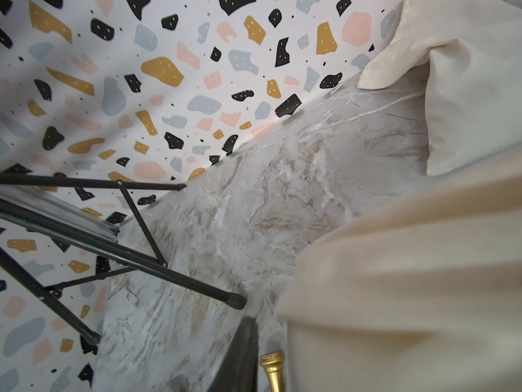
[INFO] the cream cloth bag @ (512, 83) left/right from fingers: 0.24m right
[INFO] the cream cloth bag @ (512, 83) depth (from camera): 0.23m
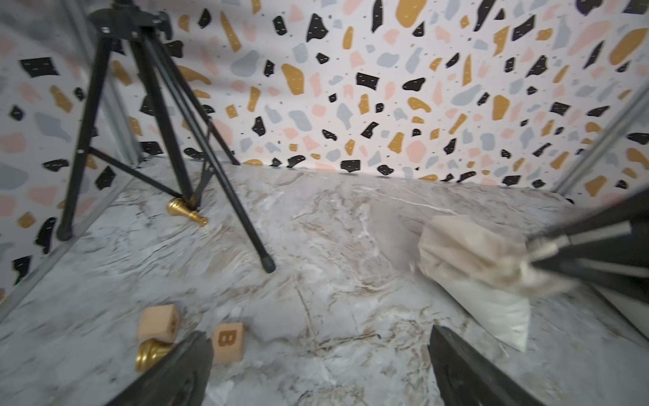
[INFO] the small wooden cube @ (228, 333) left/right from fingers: 0.10m left
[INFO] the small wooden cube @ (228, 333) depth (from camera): 0.25m
